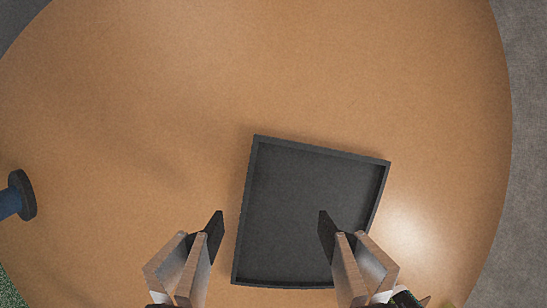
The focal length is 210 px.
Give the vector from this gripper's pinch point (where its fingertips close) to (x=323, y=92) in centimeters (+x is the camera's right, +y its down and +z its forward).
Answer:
(4.9, -11.6, 2.0)

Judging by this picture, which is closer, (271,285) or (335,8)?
(335,8)

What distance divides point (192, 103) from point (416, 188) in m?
0.275

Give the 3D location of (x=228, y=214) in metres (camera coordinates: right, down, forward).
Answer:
(-0.045, 0.060, 0.197)

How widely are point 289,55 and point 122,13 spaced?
195mm

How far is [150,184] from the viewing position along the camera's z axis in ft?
0.603

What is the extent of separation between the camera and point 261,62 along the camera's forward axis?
0.574 ft

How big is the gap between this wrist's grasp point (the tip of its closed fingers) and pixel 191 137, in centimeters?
10.4

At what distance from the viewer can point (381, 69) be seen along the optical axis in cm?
18.6

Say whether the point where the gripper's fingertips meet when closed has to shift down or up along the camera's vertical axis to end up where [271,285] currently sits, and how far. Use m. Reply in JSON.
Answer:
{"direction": "down", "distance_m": 0.095}

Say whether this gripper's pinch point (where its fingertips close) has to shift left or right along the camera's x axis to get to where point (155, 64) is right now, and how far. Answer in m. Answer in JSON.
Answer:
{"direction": "left", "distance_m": 0.113}

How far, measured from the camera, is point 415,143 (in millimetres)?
205

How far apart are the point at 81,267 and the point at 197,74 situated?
1.159ft

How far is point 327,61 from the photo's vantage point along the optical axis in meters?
0.180

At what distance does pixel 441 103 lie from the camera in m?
0.200

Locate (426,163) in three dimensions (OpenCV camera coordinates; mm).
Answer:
(196, 13, 212)

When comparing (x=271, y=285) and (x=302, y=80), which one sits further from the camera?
(x=271, y=285)

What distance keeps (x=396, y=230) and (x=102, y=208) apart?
1.225 feet

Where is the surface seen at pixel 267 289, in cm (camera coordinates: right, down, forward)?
(-0.7, 17.0, 22.0)

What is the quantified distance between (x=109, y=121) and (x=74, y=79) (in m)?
0.085

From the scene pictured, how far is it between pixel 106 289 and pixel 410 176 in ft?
1.573

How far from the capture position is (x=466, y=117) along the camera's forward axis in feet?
0.686

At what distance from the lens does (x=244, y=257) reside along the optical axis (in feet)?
0.672

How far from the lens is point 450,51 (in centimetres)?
19.0
